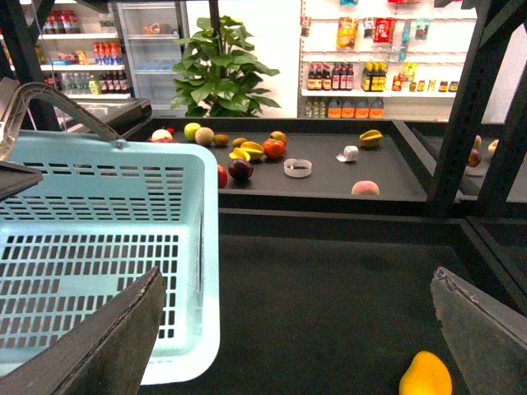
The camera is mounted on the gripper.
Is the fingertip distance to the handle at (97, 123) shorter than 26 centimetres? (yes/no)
No.
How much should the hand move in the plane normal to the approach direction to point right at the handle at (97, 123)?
19.7 centimetres to the left and 3.9 centimetres down.
